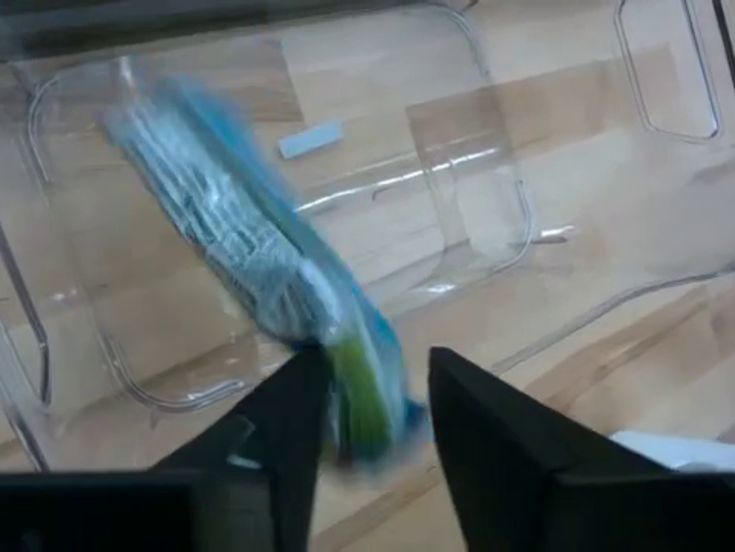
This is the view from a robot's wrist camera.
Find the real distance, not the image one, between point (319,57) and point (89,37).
The distance is about 9.9 cm.
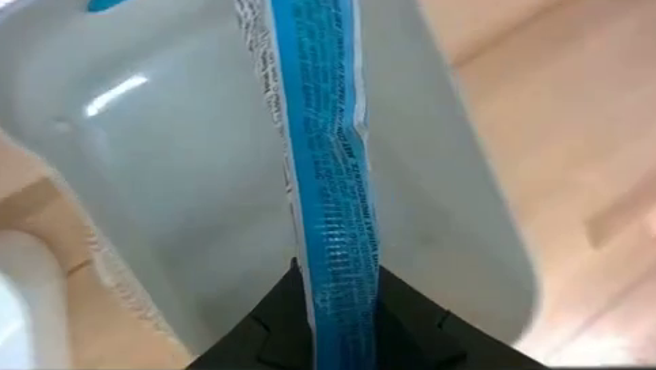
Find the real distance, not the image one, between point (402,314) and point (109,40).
The distance is about 16.0 cm.
